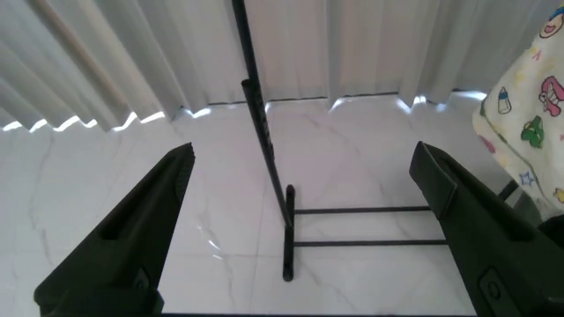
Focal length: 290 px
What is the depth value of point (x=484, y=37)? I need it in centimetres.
Close to 123.6 cm.
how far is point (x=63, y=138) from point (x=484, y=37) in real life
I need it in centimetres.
Looks like 223.2 cm.
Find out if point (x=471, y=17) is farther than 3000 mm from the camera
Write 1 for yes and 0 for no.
0
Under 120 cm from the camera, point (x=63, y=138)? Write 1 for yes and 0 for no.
0
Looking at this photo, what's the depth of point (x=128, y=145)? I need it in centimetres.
It's about 156.3 cm away.
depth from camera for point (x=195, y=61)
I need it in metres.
It's 1.403 m away.
